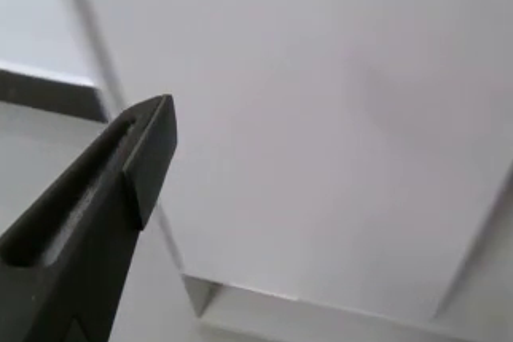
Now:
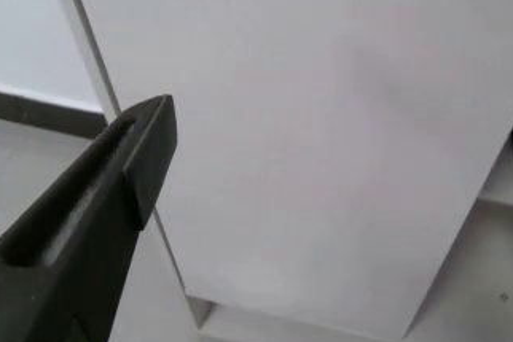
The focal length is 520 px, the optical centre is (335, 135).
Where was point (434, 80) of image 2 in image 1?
out of view
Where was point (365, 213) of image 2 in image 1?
[391, 150]
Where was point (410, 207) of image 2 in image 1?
[446, 137]
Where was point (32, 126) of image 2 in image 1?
[21, 104]
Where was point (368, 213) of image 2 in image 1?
[395, 150]
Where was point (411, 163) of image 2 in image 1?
[451, 70]
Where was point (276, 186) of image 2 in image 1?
[283, 118]
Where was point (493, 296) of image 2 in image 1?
out of view
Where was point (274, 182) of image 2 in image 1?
[281, 111]
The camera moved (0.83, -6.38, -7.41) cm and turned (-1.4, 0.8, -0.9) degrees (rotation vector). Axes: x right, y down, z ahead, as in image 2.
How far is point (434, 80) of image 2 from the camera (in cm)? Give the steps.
Match in image 1: out of view, so can't triangulate
Depth ~ 31.0 cm
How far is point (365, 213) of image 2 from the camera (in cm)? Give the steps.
Match in image 1: (391, 150)
Lens distortion: small
Without the rotation = (391, 150) rotated by (1.4, -0.8, 0.9) degrees = (384, 138)
Shift in y = 138 - 213 = -75 px
Pixels from centre = 138 - 135 = 3 px
Depth = (focal length * move down - pixels from centre * move ahead) / shift = (520 * (-6.38) - 3 * (-7.41)) / (-75) = (-3317.6 - (-22.23)) / (-75) = -3295.37 / (-75) = 43.9 cm
